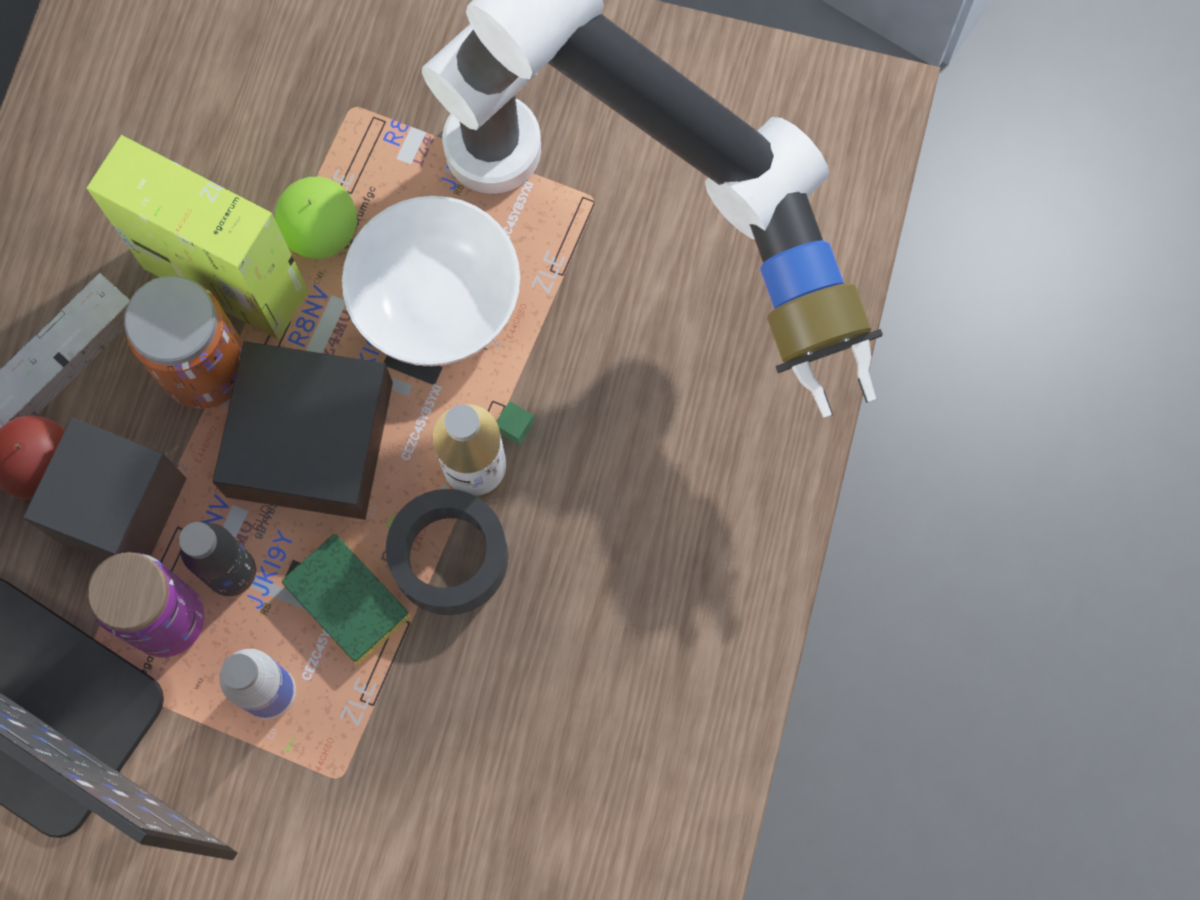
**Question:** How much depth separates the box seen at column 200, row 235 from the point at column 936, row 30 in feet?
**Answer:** About 2.9 feet.

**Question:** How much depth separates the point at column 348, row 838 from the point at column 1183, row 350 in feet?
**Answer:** About 2.6 feet.

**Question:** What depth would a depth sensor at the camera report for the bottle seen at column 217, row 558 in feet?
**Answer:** About 5.4 feet.

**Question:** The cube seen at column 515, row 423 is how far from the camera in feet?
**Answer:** About 5.8 feet.

